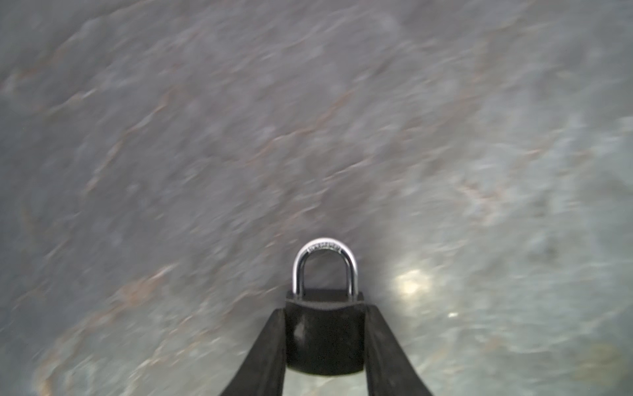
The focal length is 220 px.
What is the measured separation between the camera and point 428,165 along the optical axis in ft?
0.294

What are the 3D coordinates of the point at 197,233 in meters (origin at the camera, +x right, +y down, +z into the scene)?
(-0.055, 0.016, 0.099)

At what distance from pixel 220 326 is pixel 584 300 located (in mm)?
156

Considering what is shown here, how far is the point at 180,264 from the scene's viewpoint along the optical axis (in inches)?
3.98

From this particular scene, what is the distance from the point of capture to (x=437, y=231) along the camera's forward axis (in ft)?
0.301

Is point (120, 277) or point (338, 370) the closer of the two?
point (338, 370)

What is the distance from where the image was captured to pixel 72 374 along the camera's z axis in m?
0.111

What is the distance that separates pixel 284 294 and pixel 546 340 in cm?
11.2

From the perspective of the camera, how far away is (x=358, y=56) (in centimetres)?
8.7

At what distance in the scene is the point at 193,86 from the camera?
0.304 ft

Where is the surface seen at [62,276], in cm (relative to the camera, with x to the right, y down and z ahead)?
(-12.3, 3.6, 10.6)

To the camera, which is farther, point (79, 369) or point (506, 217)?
point (79, 369)

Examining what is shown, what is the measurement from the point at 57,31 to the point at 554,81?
0.660 feet

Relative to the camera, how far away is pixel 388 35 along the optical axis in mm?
86

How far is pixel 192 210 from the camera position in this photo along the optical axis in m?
0.098

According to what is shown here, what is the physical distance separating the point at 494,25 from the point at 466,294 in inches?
3.90

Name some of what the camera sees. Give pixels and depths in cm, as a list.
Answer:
- padlock [325,339]: 8.2 cm
- desk [205,137]: 9.4 cm
